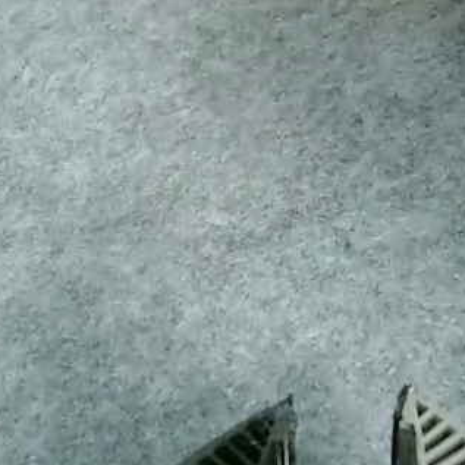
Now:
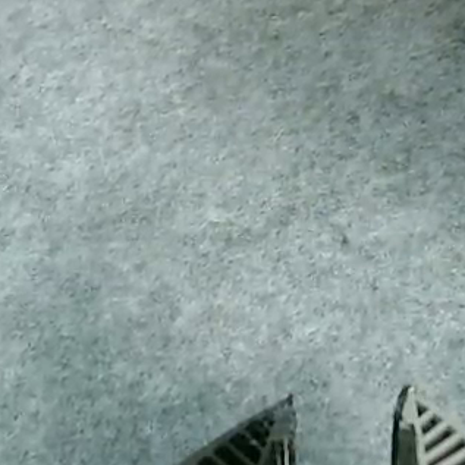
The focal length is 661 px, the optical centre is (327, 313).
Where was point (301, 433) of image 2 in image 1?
[303, 438]
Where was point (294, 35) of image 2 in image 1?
[297, 38]
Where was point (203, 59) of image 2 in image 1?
[206, 61]
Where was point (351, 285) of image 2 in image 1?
[353, 289]
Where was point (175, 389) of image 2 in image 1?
[176, 393]
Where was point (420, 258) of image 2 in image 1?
[423, 263]
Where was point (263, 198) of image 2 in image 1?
[265, 202]
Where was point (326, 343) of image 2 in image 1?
[328, 348]
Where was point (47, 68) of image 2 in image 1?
[50, 69]
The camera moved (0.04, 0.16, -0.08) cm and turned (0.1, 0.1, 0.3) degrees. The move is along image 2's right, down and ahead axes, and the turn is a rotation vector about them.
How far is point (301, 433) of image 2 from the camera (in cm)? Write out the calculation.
Match in image 1: (303, 438)
Lens distortion: small
Corrected for the turn = (303, 438) rotated by (-0.1, -0.1, -0.3) degrees = (302, 439)
Disparity in y = 439 − 433 = 6 px, too small to triangulate
Depth by eye ≈ 16.8 cm
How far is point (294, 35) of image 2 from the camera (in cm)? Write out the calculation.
Match in image 1: (297, 38)
Lens distortion: small
Corrected for the turn = (297, 38) rotated by (-0.1, -0.1, -0.3) degrees = (294, 39)
Disparity in y = 39 − 35 = 4 px, too small to triangulate
Depth by eye ≈ 23.0 cm
